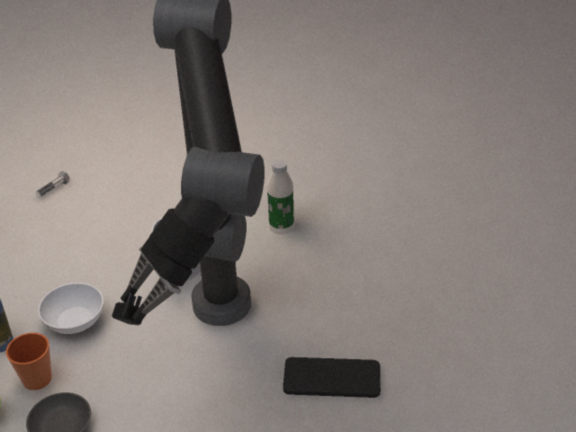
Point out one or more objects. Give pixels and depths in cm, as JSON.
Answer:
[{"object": "bolt", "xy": [54, 184], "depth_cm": 187.9}, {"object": "charger", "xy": [127, 310], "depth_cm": 115.1}]

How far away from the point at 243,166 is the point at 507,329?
671mm

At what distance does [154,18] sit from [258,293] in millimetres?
602

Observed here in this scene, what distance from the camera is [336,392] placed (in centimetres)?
142.8

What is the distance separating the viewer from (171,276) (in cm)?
112.6

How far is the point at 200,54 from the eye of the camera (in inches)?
46.75

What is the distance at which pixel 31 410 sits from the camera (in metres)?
1.400

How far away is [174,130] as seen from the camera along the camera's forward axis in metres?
2.062

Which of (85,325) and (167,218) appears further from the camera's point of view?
(85,325)

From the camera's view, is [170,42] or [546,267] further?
[546,267]

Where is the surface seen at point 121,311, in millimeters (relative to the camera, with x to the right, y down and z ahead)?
(-221, 127, 1153)

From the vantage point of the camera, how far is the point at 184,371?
148.3 centimetres

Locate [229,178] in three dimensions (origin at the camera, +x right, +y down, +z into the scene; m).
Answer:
(-0.075, -0.047, 1.105)

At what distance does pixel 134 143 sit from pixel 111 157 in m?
0.072

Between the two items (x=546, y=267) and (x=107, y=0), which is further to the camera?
(x=107, y=0)

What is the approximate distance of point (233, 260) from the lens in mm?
1473

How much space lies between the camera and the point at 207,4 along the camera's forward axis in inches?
47.35

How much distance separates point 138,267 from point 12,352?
15.37 inches
